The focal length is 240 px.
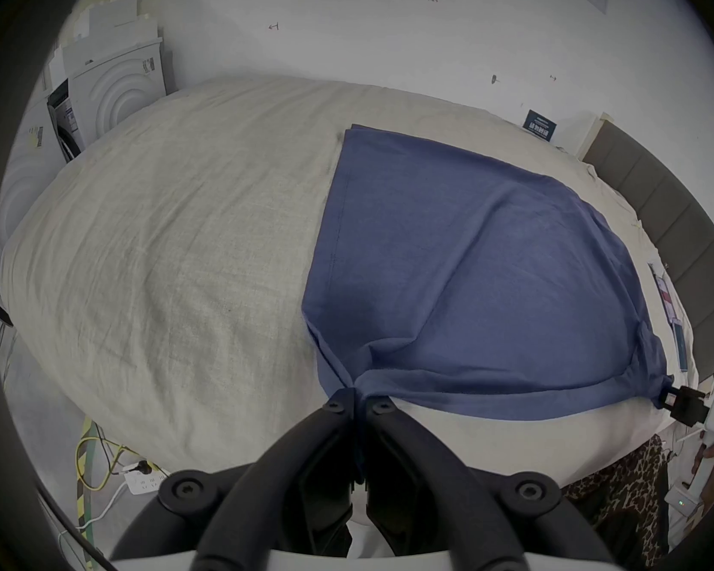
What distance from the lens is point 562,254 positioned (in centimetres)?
27.4

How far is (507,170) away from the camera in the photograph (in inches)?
14.37

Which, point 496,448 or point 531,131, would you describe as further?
point 531,131

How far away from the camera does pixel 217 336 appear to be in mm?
164

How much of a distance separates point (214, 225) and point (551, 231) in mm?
466

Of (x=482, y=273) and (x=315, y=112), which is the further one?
(x=315, y=112)

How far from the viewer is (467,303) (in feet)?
0.69

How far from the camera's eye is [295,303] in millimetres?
189

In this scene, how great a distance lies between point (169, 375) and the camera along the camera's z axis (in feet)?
0.46

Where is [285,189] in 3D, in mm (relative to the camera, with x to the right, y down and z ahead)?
(-85, -114, 265)

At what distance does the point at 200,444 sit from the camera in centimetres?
11.9

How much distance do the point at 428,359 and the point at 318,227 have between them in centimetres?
16.1

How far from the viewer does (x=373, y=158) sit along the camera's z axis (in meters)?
0.32

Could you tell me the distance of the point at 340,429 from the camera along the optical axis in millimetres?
76

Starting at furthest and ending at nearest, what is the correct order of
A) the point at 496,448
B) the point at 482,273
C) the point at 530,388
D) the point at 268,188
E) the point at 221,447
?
1. the point at 268,188
2. the point at 482,273
3. the point at 530,388
4. the point at 496,448
5. the point at 221,447

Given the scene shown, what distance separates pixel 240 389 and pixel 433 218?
25.5 cm

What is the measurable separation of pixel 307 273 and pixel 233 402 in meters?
0.12

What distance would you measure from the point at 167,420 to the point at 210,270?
0.13 metres

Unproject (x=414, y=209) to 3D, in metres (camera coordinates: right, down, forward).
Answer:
(0.066, -0.089, 0.269)

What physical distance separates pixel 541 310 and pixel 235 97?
85.6cm

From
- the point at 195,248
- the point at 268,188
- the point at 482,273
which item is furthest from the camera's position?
the point at 268,188

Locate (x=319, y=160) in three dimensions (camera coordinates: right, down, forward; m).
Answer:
(-0.052, -0.173, 0.306)

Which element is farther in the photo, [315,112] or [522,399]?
[315,112]
